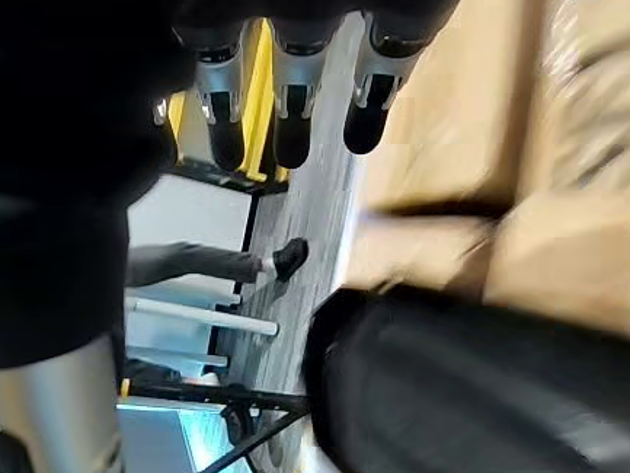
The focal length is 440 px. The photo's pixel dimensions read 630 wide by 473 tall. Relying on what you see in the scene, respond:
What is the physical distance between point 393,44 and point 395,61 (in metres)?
0.010

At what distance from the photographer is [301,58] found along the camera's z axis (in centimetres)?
13.3

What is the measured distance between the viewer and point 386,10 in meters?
0.087

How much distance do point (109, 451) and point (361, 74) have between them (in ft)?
0.396

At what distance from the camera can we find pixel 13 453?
8.1cm

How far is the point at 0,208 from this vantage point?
0.174 feet

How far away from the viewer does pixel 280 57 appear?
0.136 m

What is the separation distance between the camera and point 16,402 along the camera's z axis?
0.073 meters

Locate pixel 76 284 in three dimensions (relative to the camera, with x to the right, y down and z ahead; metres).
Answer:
(-0.038, 0.008, 0.067)

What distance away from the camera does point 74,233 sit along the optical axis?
62 mm

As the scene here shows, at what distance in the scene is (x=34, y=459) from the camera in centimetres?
8.4

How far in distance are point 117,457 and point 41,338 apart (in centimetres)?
6.0

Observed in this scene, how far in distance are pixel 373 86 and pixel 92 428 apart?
11.3 cm

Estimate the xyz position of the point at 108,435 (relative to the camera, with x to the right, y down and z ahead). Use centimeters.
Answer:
(-4.7, 4.5, 9.7)

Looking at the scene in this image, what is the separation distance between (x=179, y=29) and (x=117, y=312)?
5.3 centimetres

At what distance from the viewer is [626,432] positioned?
19.9 centimetres

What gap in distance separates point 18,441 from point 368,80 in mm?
122

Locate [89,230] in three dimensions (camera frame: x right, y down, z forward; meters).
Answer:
(-0.034, -0.001, 0.064)
